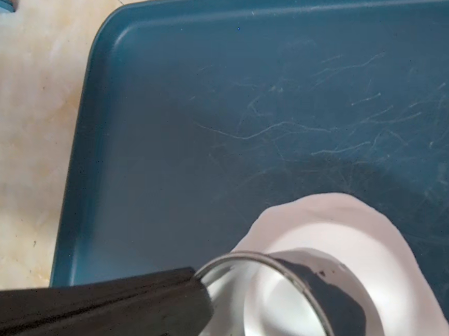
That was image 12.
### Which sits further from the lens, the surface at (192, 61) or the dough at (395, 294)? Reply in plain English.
The surface at (192, 61) sits farther back.

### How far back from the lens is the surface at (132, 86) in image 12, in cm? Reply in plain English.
Maybe 27 cm.

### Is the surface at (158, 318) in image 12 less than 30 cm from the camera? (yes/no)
Yes

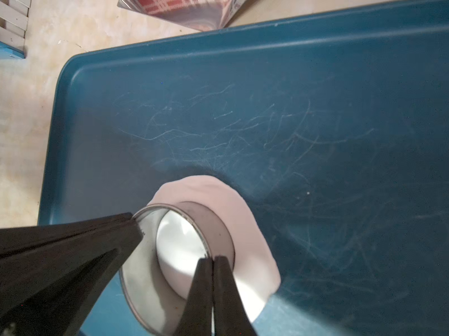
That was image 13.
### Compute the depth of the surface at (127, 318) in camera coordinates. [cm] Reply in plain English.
It's roughly 16 cm from the lens.

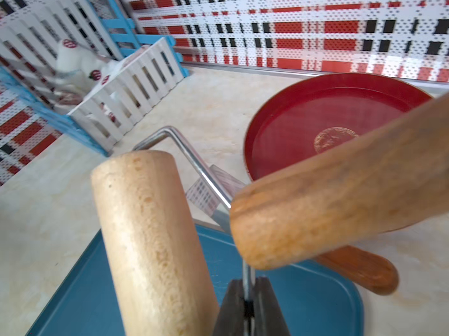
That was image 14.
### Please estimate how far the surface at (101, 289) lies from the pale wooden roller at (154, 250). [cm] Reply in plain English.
The distance is about 29 cm.

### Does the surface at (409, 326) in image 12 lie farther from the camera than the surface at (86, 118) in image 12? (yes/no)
No

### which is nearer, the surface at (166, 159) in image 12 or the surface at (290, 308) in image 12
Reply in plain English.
It's the surface at (290, 308) in image 12.

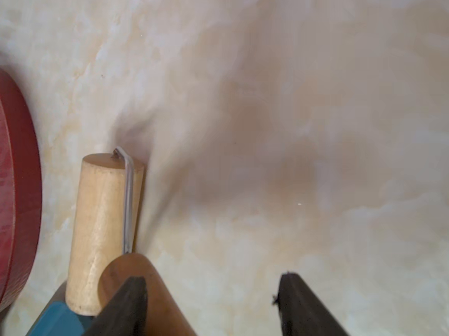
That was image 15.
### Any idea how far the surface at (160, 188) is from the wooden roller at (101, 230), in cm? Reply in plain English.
It's about 4 cm.

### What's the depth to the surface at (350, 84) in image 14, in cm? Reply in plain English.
About 39 cm from the camera.

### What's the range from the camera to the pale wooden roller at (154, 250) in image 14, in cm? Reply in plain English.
The depth is 10 cm.

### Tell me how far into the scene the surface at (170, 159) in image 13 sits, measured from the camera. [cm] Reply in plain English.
Roughly 14 cm.

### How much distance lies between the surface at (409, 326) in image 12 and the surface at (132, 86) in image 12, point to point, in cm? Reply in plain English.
Roughly 23 cm.

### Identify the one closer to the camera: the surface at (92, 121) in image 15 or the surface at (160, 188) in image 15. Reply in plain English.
The nearer one is the surface at (160, 188) in image 15.

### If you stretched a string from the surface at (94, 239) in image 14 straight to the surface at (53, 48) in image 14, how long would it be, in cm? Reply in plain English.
Best guess: 53 cm.

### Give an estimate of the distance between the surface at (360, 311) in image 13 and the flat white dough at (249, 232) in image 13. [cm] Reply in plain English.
Estimated: 6 cm.

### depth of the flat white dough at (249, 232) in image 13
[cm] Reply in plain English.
About 12 cm.

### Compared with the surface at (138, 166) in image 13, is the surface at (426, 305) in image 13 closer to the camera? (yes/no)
Yes

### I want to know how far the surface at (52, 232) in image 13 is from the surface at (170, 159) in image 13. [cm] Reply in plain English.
That's roughly 8 cm.

